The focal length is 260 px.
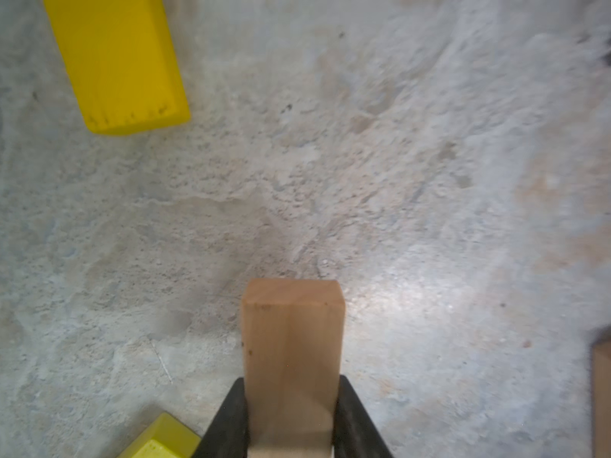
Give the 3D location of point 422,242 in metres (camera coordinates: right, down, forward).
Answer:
(0.046, 0.005, 0.103)

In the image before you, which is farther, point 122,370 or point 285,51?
point 122,370

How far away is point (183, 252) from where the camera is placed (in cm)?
9.8

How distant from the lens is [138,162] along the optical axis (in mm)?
89

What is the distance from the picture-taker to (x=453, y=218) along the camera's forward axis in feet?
0.33

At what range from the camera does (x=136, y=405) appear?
4.45 inches

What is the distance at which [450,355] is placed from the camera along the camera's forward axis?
0.383 feet

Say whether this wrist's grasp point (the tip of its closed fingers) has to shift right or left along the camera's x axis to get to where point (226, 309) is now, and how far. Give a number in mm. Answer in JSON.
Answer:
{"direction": "left", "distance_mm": 28}

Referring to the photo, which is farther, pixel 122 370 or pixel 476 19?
pixel 122 370

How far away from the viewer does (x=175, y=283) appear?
0.10 m

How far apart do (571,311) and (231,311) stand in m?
0.15

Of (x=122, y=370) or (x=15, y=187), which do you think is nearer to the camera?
(x=15, y=187)

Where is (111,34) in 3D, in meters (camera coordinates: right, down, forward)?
(-0.056, -0.053, 0.073)

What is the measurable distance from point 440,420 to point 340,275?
0.09 metres

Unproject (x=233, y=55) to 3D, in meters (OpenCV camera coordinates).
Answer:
(-0.024, -0.053, 0.084)

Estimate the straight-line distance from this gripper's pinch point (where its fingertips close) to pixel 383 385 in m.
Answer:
0.05

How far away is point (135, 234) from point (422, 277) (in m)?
0.12

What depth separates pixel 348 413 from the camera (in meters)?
0.07

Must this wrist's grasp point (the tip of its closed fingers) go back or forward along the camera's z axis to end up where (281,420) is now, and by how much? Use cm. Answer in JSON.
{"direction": "back", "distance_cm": 2.1}

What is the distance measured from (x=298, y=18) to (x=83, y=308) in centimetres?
13.1

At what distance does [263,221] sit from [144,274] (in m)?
0.05

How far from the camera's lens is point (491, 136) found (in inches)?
3.76

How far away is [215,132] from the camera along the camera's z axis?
0.09 meters

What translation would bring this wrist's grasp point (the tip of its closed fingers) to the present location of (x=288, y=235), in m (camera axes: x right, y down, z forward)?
(-0.002, -0.052, 0.006)

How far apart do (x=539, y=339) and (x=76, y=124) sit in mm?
202
